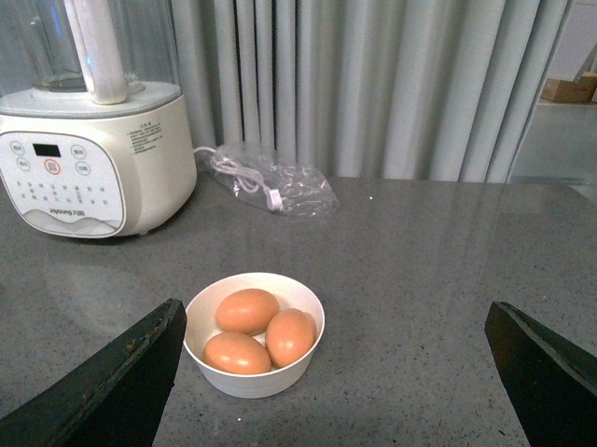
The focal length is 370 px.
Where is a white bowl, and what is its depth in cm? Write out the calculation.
Position in the image: (291, 293)
Edges: (254, 273), (254, 398)
Span in the image = 398 - 273 = 125 px
True span ≈ 11.5 cm
Depth = focal length · true span / span in the image = 370 · 11.5 / 125 = 34.0 cm
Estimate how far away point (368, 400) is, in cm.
29.9
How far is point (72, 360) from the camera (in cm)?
32.9
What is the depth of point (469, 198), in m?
0.631
